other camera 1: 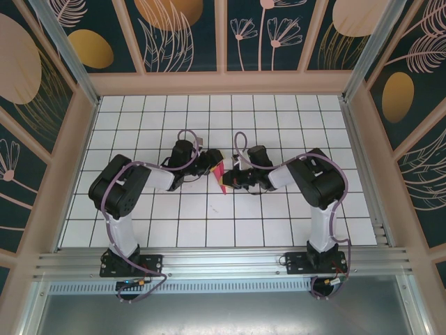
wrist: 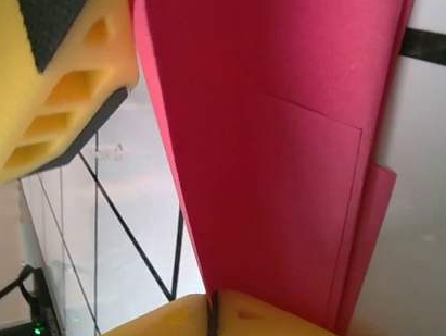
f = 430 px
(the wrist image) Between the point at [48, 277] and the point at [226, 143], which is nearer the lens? point at [226, 143]
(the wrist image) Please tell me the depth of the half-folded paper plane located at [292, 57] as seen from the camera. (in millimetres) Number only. 73
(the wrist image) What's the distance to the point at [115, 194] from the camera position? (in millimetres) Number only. 199
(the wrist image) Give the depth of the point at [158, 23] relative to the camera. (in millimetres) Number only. 64
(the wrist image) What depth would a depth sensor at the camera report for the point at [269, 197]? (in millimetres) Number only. 85
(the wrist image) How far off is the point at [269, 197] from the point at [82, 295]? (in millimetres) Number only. 253
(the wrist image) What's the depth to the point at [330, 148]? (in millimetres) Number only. 74
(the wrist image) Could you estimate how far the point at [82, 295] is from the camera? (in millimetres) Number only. 298
